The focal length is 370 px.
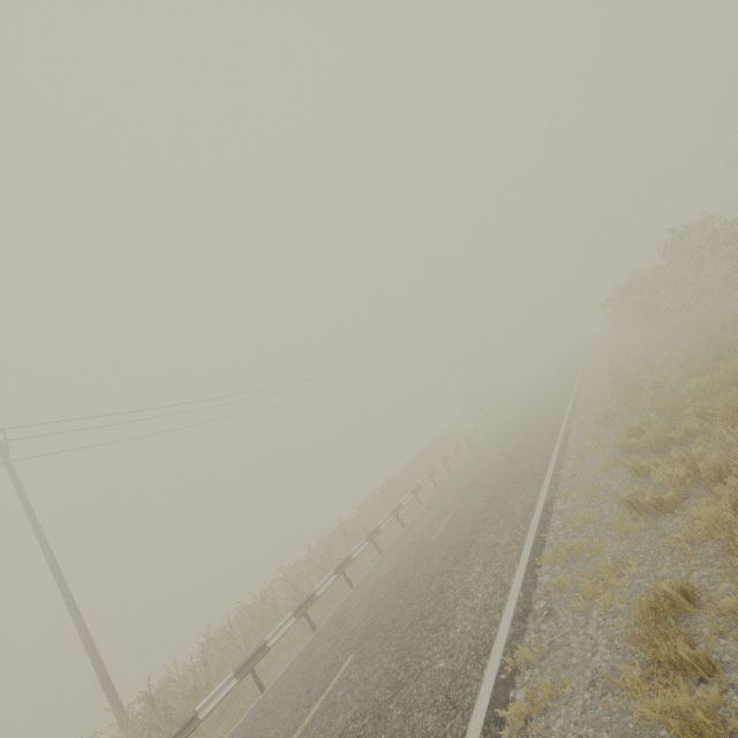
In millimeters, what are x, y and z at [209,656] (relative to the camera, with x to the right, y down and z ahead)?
(-4572, 8235, 10562)

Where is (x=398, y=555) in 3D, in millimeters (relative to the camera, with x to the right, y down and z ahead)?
(943, 5970, 11828)

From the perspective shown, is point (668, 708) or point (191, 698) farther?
point (191, 698)

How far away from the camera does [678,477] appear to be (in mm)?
5777

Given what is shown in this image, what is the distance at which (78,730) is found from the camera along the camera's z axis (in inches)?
1364

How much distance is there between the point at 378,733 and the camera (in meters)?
4.71

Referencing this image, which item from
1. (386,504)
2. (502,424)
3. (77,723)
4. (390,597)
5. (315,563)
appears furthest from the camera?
(77,723)

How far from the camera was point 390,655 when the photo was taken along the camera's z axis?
20.6 ft

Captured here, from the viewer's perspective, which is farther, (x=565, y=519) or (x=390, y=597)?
(x=390, y=597)

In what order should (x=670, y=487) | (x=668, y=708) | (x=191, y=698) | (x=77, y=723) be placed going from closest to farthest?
1. (x=668, y=708)
2. (x=670, y=487)
3. (x=191, y=698)
4. (x=77, y=723)

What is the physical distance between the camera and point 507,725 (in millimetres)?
3855

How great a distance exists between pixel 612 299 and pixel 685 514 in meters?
22.2

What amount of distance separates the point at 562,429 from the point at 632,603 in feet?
31.2

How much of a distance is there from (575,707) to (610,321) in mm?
24885

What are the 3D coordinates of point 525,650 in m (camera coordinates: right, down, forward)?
(1.91, 3.45, 4.51)

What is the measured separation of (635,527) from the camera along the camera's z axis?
5398mm

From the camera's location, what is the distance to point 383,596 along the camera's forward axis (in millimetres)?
9125

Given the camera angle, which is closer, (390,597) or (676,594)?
(676,594)

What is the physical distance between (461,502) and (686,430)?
7132mm

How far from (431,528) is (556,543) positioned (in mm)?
5947
